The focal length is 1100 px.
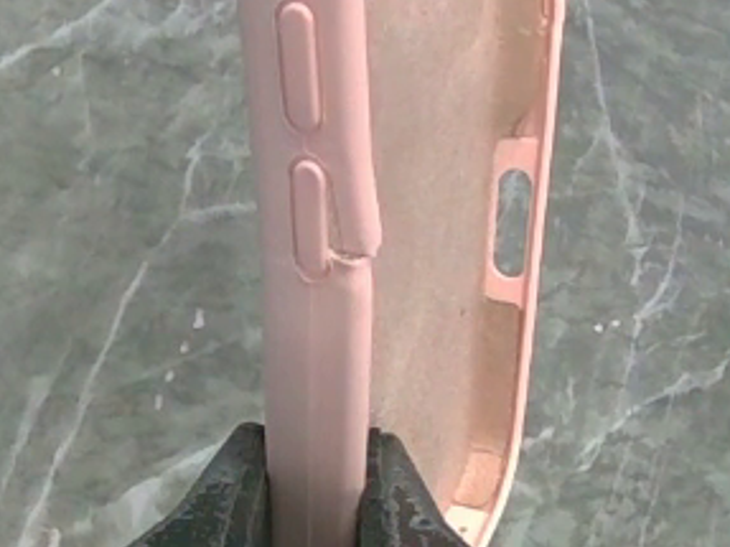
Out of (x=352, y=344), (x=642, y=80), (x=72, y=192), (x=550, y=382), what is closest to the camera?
(x=352, y=344)

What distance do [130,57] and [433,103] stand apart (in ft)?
0.82

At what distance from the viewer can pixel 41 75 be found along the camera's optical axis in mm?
346

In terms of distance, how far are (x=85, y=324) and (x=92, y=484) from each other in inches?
1.89

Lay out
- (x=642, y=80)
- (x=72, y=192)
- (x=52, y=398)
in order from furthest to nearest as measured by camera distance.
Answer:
(x=642, y=80), (x=72, y=192), (x=52, y=398)

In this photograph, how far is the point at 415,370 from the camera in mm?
151

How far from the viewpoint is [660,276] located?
47.2 cm

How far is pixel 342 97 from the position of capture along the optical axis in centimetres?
9.5

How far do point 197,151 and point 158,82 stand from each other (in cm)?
2.6

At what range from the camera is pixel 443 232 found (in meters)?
0.15

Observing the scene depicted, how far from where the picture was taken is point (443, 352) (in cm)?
16.2

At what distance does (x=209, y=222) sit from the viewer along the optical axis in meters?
0.36

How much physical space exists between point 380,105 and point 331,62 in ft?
0.09

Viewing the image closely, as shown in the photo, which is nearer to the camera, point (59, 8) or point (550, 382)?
point (59, 8)

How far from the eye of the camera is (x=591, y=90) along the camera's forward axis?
485 millimetres

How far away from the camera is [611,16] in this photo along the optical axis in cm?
51.1

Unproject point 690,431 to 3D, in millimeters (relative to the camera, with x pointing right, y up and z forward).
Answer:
(135, -66, 451)

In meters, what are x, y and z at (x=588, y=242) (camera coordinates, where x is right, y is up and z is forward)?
(0.093, 0.012, 0.455)

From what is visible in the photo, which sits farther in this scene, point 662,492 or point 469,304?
point 662,492

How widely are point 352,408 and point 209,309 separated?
9.63 inches

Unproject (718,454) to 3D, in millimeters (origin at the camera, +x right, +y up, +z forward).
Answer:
(148, -76, 456)

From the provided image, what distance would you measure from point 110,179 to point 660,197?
25.4 centimetres

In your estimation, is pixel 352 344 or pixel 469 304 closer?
pixel 352 344
